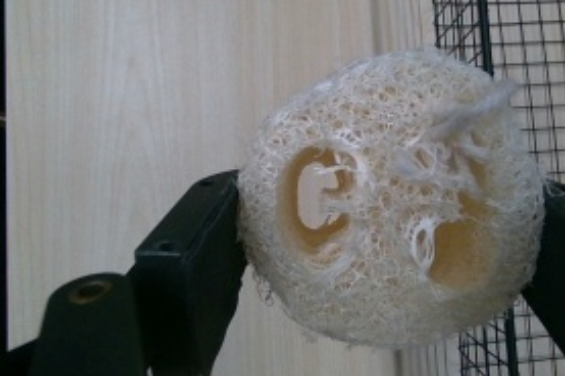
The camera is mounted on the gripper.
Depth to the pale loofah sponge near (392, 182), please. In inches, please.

2.9 inches.

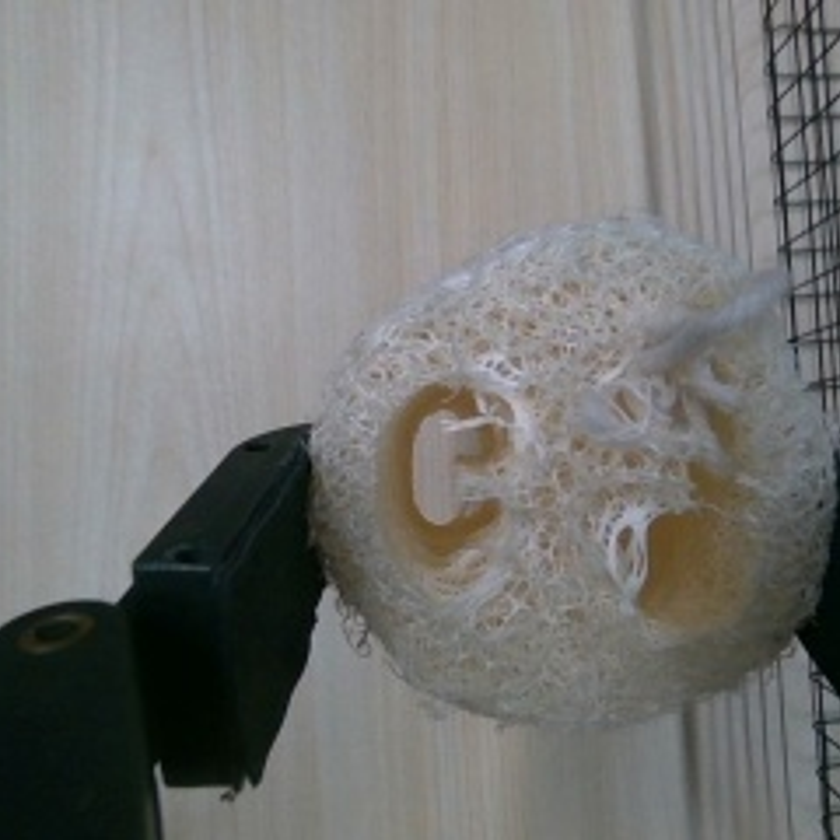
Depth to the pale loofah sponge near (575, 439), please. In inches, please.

2.9 inches.

